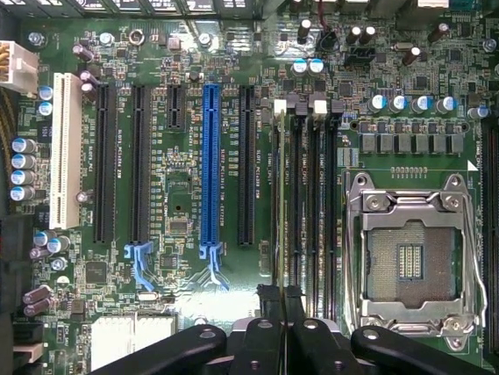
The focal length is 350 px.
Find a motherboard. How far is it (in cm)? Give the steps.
Location: (221, 159)
Edges: (30, 196), (481, 190)
Size in the image = √((481 - 30)² + (196 - 190)²) = 451 px
True size ≈ 26.6 cm
Depth = focal length · true size / size in the image = 350 · 26.6 / 451 = 20.6 cm
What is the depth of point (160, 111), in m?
0.204
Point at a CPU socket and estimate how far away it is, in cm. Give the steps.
Location: (414, 283)
Edges: (343, 260), (478, 263)
Size in the image = √((478 - 343)² + (263 - 260)²) = 135 px
True size ≈ 7.9 cm
Depth = focal length · true size / size in the image = 350 · 7.9 / 135 = 20.5 cm
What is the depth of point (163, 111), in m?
0.204
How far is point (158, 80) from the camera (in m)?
0.204
